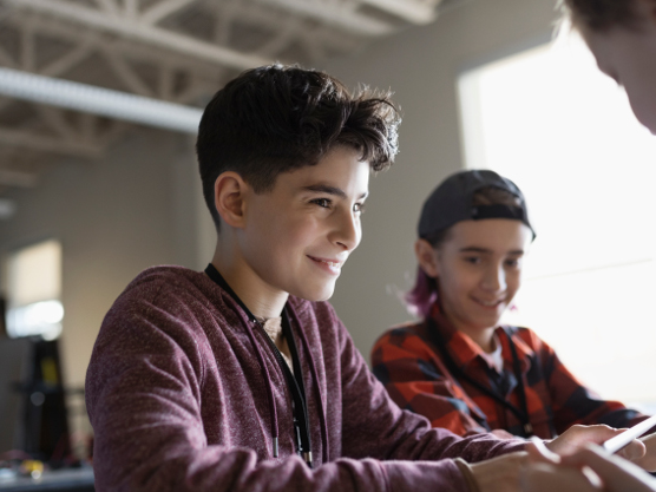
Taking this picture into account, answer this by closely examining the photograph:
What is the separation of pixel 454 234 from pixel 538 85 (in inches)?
139

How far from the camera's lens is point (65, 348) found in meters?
8.64

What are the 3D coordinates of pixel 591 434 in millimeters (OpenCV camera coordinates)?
(400, 286, 1214)

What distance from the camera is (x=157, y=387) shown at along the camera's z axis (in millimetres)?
846

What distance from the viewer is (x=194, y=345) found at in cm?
96

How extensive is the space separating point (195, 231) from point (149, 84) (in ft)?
5.60

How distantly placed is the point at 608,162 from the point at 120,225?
5.18 metres

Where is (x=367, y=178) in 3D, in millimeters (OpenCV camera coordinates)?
(62, -105, 1243)

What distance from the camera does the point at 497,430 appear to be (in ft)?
5.17

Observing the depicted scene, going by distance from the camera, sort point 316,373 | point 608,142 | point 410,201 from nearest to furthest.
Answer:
point 316,373 → point 608,142 → point 410,201

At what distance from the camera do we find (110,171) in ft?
27.7

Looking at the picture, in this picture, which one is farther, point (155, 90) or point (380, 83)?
point (155, 90)

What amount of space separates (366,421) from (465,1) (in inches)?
186

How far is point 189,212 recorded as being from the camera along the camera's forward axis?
7012 mm

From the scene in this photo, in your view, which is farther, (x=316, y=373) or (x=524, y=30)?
(x=524, y=30)

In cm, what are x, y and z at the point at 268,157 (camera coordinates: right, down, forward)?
(-9, -13, 118)

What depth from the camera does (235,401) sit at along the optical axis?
3.51ft

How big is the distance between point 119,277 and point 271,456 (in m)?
7.19

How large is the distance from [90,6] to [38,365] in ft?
8.69

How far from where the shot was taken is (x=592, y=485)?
62 cm

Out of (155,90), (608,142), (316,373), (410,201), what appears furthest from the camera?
(155,90)

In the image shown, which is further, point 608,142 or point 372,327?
point 372,327

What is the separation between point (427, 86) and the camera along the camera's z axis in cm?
559
